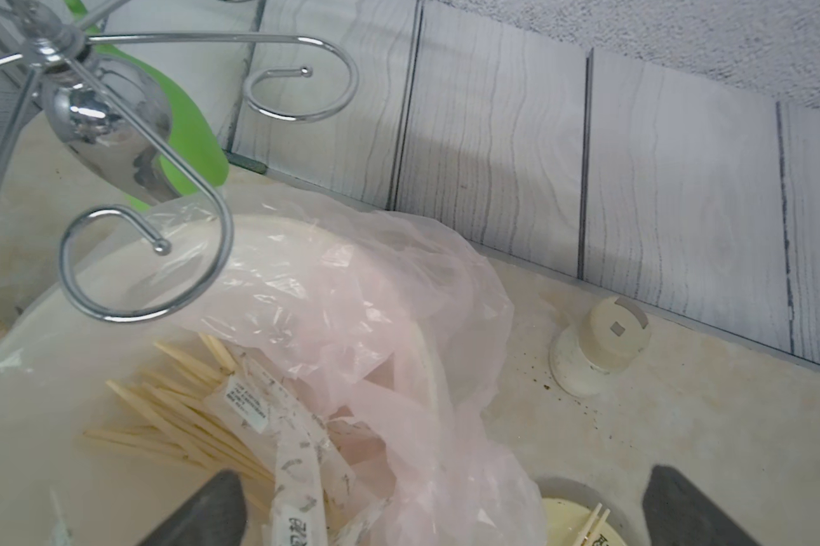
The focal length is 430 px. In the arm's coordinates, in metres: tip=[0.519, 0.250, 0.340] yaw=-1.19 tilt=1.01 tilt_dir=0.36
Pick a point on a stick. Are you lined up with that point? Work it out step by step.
Stick: at (580, 536)
Spot straight below the gripper: (444, 493)
Offset right in the image ≈ 0.118 m
Offset up in the image ≈ -0.021 m
Image right, in the arm's axes = (cos(yaw), sin(yaw)) = (cos(-1.19), sin(-1.19)) = (0.372, -0.928)
Image up, in the arm's axes = (-sin(yaw), cos(yaw)) = (0.928, 0.372)
Move = offset right · image right + offset up · image up = 0.118 · (0.372, -0.928) + (-0.021) · (0.928, 0.372) = (0.024, -0.117) m
New position = tip + move = (0.519, 0.250) + (0.024, -0.117) = (0.543, 0.133) m
Length of the move = √(0.024² + (-0.117)²) = 0.119 m
Lined up (within 0.02 m)? 0.119 ≥ 0.02, so no
